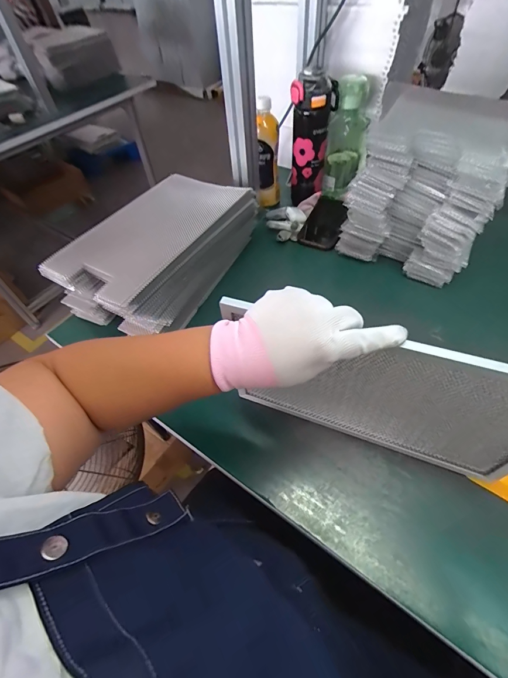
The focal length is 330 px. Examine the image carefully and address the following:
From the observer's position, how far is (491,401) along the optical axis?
0.992 feet

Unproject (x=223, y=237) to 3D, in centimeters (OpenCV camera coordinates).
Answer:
(-5.5, -18.1, 58.4)

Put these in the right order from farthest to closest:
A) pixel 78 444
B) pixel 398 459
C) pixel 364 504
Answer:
pixel 398 459 > pixel 364 504 > pixel 78 444

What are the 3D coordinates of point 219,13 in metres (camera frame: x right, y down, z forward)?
(-0.053, -0.503, 0.507)

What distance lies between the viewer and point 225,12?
501mm

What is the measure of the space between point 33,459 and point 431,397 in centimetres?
35.5

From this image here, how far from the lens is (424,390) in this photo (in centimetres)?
32.9

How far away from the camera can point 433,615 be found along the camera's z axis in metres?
0.34

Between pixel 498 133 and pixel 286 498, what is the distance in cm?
62.4

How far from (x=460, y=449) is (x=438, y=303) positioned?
29.6 centimetres

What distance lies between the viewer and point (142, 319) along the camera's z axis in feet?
1.60

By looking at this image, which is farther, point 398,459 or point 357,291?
point 357,291

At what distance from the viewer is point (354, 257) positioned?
2.150 ft

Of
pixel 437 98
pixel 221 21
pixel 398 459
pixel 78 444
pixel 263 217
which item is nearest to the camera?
pixel 78 444

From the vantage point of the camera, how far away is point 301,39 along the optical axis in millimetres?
669

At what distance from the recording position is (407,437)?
1.336ft

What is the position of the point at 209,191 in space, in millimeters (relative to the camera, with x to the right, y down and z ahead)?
(-89, -297, 660)

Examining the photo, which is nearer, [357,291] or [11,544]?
[11,544]

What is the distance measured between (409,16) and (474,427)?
74.7 cm

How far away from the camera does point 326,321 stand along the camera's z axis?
0.27 metres

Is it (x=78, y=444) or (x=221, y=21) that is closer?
(x=78, y=444)

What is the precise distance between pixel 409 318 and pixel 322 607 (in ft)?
1.52

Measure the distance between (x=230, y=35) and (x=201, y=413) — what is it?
0.57 meters
